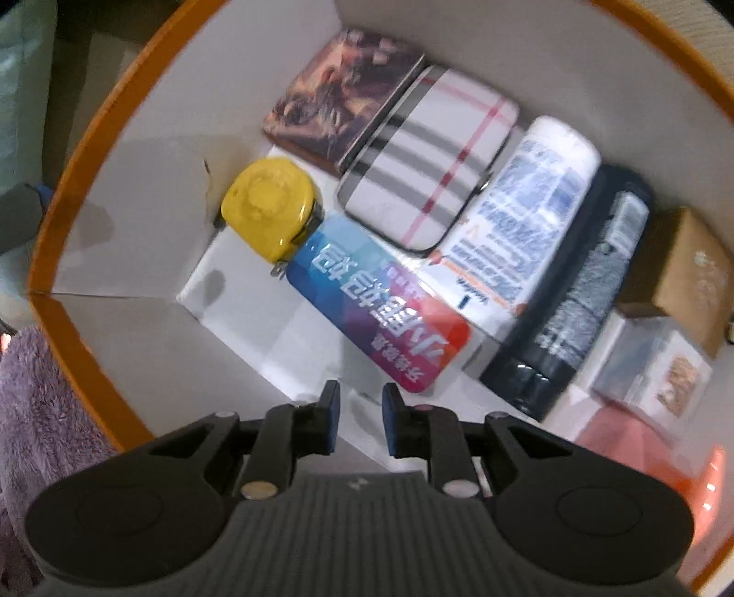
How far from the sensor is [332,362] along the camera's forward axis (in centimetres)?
19.4

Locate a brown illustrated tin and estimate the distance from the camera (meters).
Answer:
(340,92), 0.165 meters

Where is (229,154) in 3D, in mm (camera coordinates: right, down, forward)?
(-77, -92, 172)

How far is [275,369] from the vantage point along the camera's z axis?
0.204m

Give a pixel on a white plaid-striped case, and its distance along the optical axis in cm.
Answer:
[427,156], 16.1 cm

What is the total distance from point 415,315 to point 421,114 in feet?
0.361

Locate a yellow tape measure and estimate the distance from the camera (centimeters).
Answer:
[269,207], 17.7 centimeters

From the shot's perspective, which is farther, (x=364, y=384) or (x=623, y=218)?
(x=364, y=384)

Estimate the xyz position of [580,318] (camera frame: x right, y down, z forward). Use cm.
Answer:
(10.6, 0.3, 13.9)

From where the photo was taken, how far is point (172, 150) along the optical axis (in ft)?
0.445

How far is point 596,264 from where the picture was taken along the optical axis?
0.444ft

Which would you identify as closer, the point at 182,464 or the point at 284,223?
the point at 182,464

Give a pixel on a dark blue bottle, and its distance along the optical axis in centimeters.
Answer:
(583, 294), 13.7 centimeters

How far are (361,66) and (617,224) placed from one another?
16.5 centimetres

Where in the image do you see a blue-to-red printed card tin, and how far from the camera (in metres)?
(381, 312), 0.175 metres

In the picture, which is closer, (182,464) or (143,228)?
(182,464)

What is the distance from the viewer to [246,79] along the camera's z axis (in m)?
0.142

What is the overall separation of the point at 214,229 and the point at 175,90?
4.10 inches

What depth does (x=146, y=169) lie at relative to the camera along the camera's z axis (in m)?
0.129

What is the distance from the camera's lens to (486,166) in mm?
157

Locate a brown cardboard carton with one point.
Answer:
[684, 276]

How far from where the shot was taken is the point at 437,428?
8.0cm
